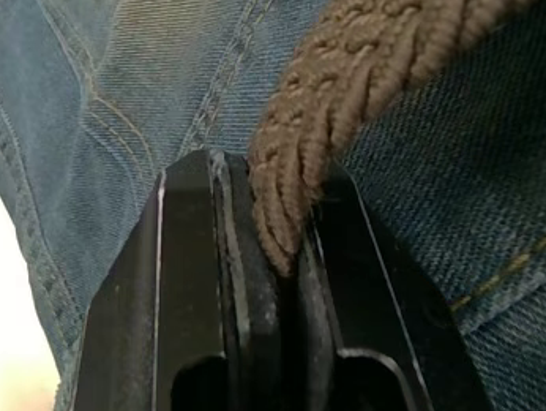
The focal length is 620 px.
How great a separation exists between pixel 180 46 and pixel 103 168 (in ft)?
0.14

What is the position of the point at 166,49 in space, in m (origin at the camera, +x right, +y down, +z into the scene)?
(-0.027, -0.040, 0.154)

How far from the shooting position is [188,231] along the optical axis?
0.222 feet

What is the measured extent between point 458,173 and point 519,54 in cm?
1.8

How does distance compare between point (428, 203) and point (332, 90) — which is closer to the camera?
point (332, 90)

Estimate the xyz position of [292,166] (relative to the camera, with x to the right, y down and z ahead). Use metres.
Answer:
(0.002, -0.004, 0.068)

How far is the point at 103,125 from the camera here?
0.569 ft

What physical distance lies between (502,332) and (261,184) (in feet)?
0.13

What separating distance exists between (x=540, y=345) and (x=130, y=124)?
0.372 feet

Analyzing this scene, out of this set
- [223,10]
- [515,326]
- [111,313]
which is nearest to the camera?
[111,313]

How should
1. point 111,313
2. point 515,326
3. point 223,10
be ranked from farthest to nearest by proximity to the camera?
point 223,10
point 515,326
point 111,313

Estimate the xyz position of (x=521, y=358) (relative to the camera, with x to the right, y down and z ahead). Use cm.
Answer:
(3.2, 1.9, 8.5)

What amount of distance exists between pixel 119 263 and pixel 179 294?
1.0 centimetres

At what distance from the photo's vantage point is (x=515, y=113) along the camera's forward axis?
0.08 m

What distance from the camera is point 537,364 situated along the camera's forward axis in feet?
0.27

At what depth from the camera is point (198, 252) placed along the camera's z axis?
6.5 centimetres

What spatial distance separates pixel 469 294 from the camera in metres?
0.09

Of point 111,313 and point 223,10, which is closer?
point 111,313

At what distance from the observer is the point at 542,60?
80mm

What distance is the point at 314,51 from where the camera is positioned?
7.1cm

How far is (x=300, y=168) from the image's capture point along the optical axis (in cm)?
6.8

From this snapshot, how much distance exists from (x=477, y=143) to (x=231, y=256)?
4.0 centimetres

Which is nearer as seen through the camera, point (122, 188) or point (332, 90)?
point (332, 90)
